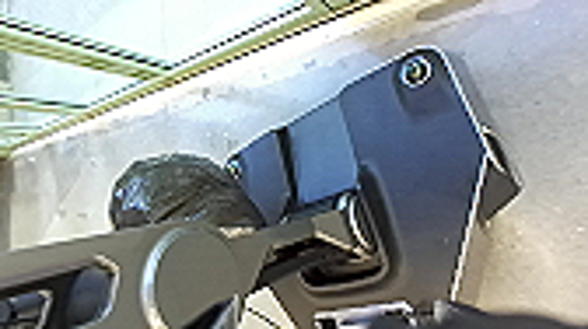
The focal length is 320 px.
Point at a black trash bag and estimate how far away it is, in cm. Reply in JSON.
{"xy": [173, 187], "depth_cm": 54.3}
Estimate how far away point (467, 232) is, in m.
0.507
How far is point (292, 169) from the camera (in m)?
0.810
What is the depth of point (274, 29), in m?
1.070
